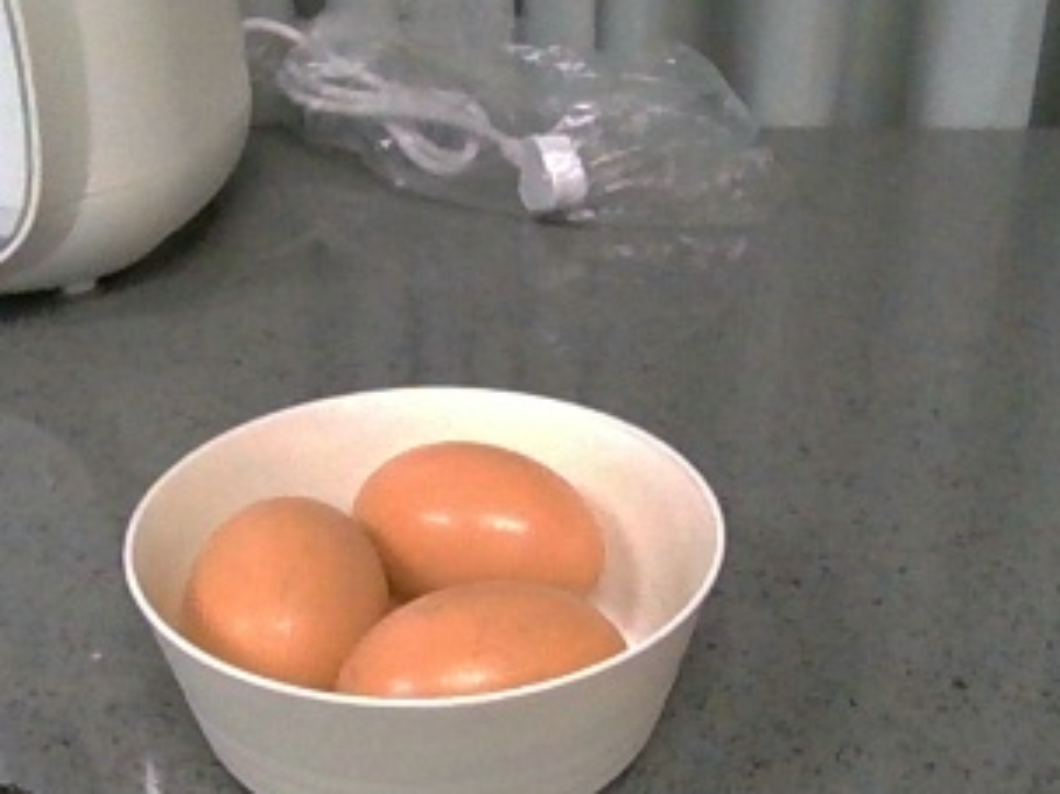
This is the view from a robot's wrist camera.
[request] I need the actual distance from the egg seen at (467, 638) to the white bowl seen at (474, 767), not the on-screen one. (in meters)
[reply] 0.023 meters
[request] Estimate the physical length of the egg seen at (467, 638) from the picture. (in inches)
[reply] 1.9 inches
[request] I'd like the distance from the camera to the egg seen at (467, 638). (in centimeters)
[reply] 24.8 centimeters
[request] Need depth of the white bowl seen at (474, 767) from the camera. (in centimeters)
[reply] 24.0 centimeters
